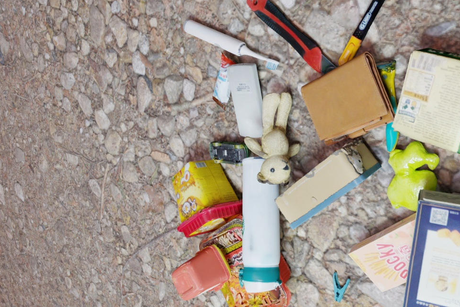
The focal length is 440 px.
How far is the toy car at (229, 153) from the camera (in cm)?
83.6
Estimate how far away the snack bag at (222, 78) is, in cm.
81.4
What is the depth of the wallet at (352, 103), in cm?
65.2
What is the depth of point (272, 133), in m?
0.692
